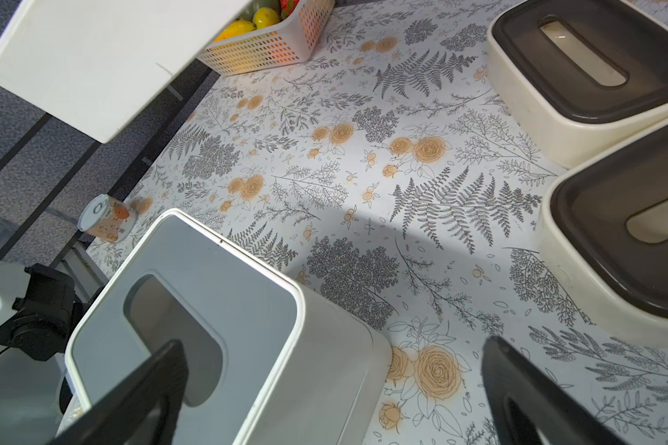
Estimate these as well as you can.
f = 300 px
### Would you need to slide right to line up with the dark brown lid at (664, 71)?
Yep.

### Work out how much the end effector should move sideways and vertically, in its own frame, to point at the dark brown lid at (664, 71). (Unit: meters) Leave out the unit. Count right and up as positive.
[0.272, 0.056]

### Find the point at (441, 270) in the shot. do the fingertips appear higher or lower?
Lower.

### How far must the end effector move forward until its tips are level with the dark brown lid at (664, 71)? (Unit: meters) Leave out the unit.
0.199

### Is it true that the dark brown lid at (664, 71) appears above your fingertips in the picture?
Yep.

